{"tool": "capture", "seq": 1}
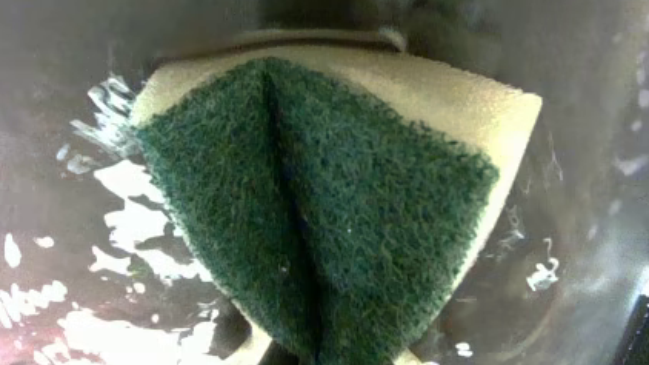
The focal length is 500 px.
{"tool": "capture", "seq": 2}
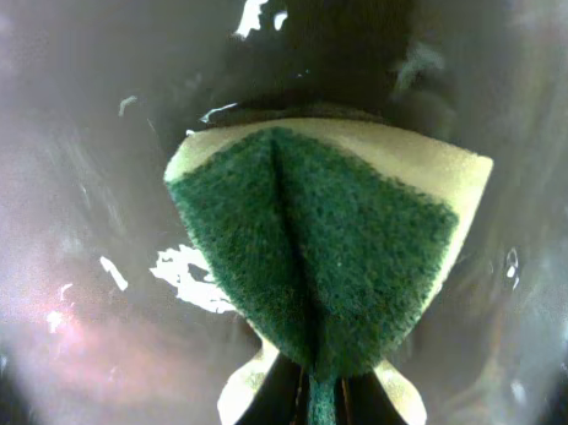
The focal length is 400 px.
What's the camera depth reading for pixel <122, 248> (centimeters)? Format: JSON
{"answer_cm": 10.7}
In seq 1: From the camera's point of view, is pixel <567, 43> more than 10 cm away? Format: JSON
{"answer": false}
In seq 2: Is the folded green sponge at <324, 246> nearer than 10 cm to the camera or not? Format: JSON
{"answer": true}
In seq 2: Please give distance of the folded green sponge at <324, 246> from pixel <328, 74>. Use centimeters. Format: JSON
{"answer_cm": 3.5}
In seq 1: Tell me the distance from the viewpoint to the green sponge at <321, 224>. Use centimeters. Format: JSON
{"answer_cm": 7.6}
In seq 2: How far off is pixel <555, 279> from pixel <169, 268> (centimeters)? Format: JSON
{"answer_cm": 10.3}
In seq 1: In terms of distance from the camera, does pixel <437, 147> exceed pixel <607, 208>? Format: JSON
{"answer": false}
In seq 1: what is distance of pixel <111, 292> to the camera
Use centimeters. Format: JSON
{"answer_cm": 11.1}
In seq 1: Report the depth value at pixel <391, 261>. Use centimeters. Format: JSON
{"answer_cm": 7.3}
